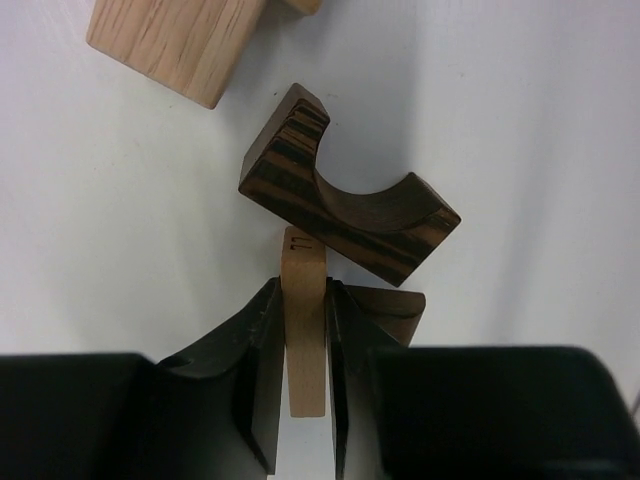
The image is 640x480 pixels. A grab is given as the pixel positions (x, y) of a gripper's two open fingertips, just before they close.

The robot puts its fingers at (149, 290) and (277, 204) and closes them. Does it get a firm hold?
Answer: No

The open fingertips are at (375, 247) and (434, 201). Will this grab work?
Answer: No

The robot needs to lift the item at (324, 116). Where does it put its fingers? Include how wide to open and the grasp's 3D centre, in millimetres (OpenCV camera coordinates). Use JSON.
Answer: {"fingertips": [[298, 238], [364, 154]], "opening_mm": 37, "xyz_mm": [2, -14, 131]}

